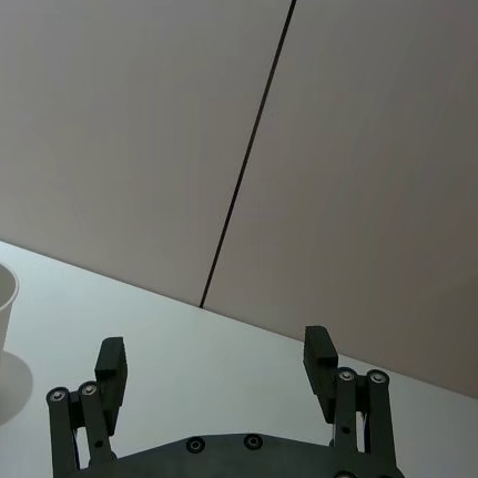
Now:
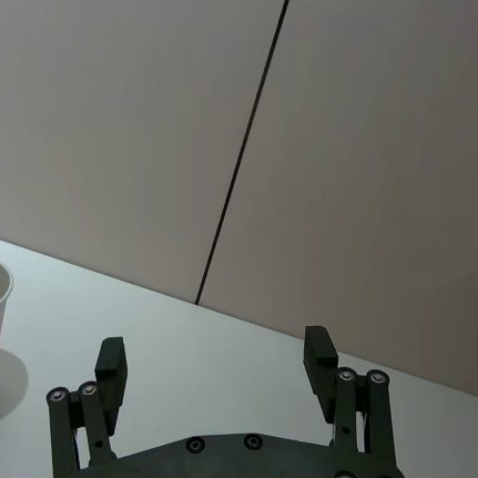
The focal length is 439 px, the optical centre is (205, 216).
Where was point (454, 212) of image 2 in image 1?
[459, 216]
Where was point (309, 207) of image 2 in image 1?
[314, 211]
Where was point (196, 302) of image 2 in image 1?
[201, 305]
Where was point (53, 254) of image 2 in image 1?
[57, 256]
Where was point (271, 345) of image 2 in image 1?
[275, 348]
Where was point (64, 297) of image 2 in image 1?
[68, 300]
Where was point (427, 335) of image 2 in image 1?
[432, 339]
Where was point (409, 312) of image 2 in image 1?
[414, 315]
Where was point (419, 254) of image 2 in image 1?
[425, 258]
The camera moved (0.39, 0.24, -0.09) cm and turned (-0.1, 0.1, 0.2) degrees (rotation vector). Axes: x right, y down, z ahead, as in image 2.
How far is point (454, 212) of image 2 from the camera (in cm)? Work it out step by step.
In image 1: (459, 216)
Lens distortion: small
With the camera's turn undone = (459, 216) rotated by (0.1, -0.1, -0.2) degrees = (458, 214)
Disparity in x = 458 - 454 = 4 px, too small to triangulate
Estimated depth ≈ 41.3 cm
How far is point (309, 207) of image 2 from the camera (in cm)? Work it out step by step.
In image 1: (314, 211)
Lens distortion: small
With the camera's turn undone = (314, 211) rotated by (0.1, -0.1, -0.2) degrees = (313, 210)
Disparity in x = 313 - 309 = 4 px, too small to triangulate
Estimated depth ≈ 44.7 cm
